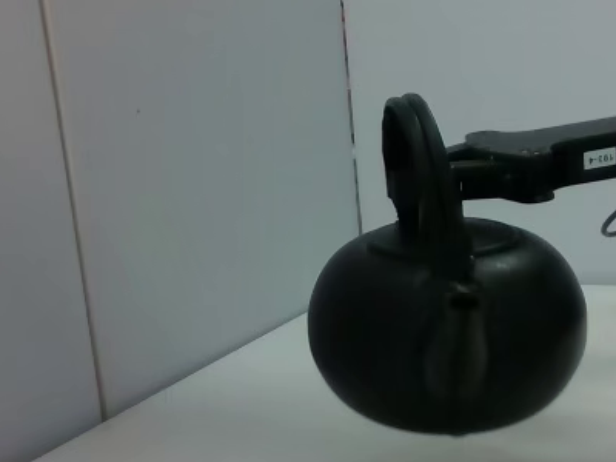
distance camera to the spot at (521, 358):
385 millimetres
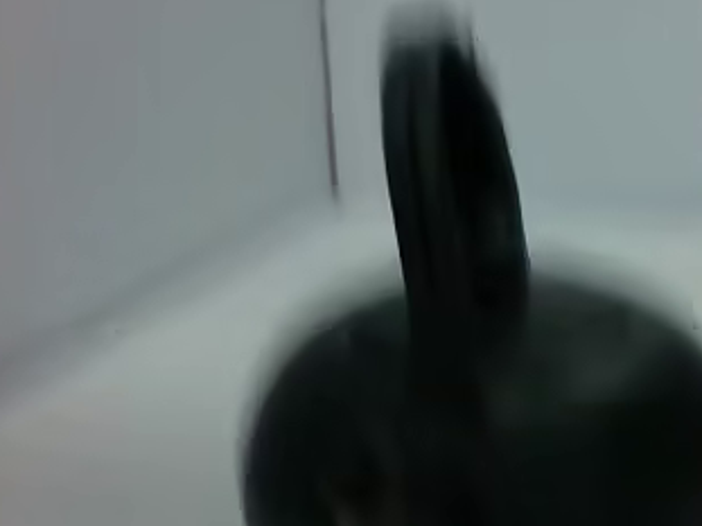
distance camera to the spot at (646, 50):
733 millimetres
